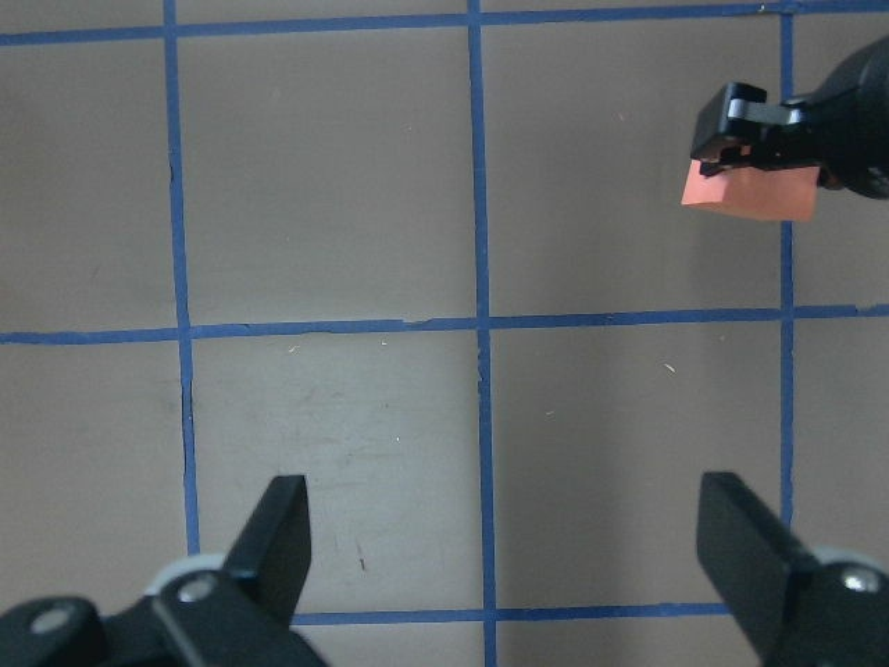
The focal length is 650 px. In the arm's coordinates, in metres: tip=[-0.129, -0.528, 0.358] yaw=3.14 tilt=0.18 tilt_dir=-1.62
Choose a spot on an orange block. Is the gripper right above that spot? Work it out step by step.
Orange block: at (752, 193)
Spot straight below the gripper: (477, 369)
Gap right in the picture ≈ 0.163 m
Gap up in the picture ≈ 0.113 m
Picture right, in the arm's axes = (cos(yaw), sin(yaw)) = (cos(3.14), sin(3.14)) = (-1.000, 0.002)
Picture up, in the arm's axes = (-sin(yaw), cos(yaw)) = (-0.002, -1.000)
Move = gap right × picture right + gap up × picture up = 0.163 × (-1.000, 0.002) + 0.113 × (-0.002, -1.000) = (-0.163, -0.113) m
New position = tip + move = (-0.129, -0.528) + (-0.163, -0.113) = (-0.292, -0.641) m
Length of the move = √((-0.163)² + (-0.113)²) = 0.198 m
Lined up (within 0.02 m)? 0.198 ≥ 0.02, so no
